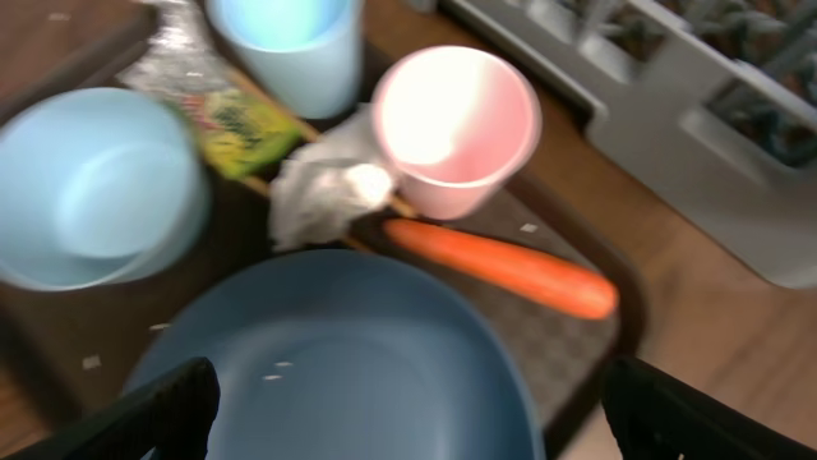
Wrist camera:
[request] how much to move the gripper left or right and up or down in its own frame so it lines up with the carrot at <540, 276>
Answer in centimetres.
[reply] Move the gripper 7.3 cm to the right and 5.4 cm down.
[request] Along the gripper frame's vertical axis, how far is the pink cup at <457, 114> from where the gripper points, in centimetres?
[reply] Move 2.8 cm up.
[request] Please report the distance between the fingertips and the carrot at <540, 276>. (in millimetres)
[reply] roughly 157 mm
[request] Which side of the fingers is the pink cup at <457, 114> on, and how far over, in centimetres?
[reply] 2.6 cm to the right.
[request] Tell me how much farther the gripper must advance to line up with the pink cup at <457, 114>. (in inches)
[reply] 6.6 in more.
